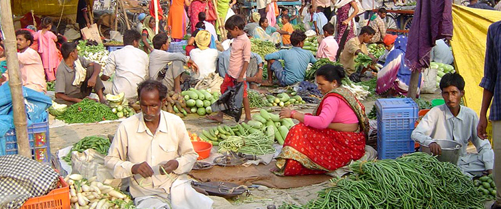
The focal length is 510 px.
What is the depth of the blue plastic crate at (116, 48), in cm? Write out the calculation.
Opposite edges: (106, 47), (123, 46)
True size ~ 37.7 cm
Size in the image = sqrt((123 - 106)**2 + (47 - 46)**2) = 17 px
Depth = focal length * true size / size in the image = 510 * 37.7 / 17 = 1131.0 cm
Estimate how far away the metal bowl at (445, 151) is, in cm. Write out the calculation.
Opposite edges: (419, 144), (460, 153)
True size ~ 34.2 cm
Size in the image = sqrt((460 - 419)**2 + (153 - 144)**2) = 42 px
Depth = focal length * true size / size in the image = 510 * 34.2 / 42 = 415.3 cm
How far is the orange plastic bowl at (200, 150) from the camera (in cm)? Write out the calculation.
Opposite edges: (192, 146), (212, 146)
True size ~ 21.4 cm
Size in the image = 212 - 192 = 20 px
Depth = focal length * true size / size in the image = 510 * 21.4 / 20 = 545.7 cm
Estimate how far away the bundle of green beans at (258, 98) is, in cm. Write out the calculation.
Opposite edges: (249, 100), (266, 100)
True size ~ 26.9 cm
Size in the image = 266 - 249 = 17 px
Depth = focal length * true size / size in the image = 510 * 26.9 / 17 = 807.0 cm
